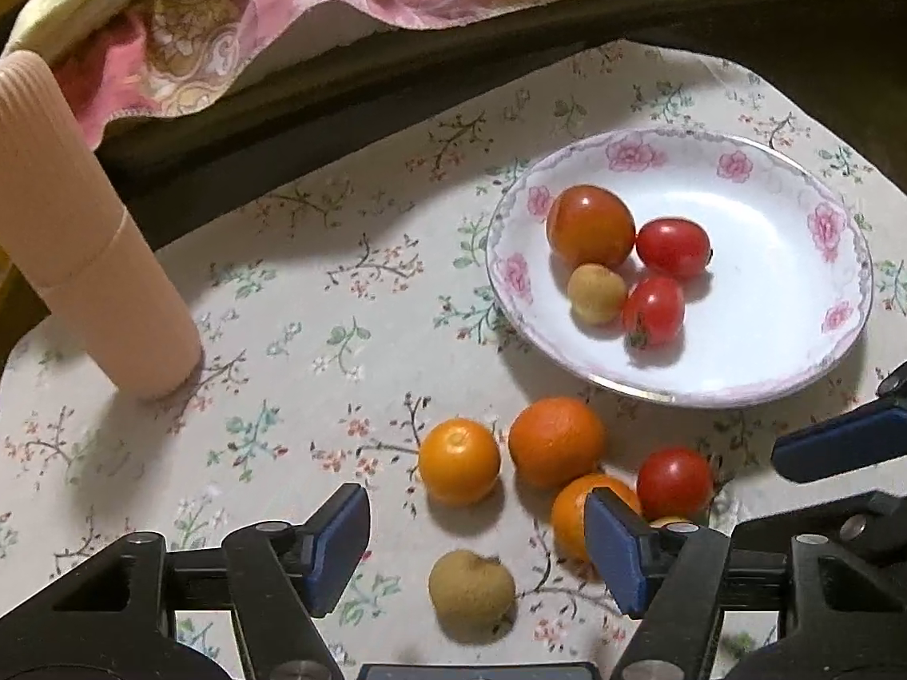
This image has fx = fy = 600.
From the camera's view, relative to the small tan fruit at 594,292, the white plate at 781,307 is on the right.
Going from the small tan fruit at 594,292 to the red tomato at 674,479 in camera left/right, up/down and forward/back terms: 0.8 inches right, 2.8 inches down and 2.1 inches back.
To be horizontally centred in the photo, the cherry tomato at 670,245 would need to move left.
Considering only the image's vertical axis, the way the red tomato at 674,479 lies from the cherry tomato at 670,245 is down.
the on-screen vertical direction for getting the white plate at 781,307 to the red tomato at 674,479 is down
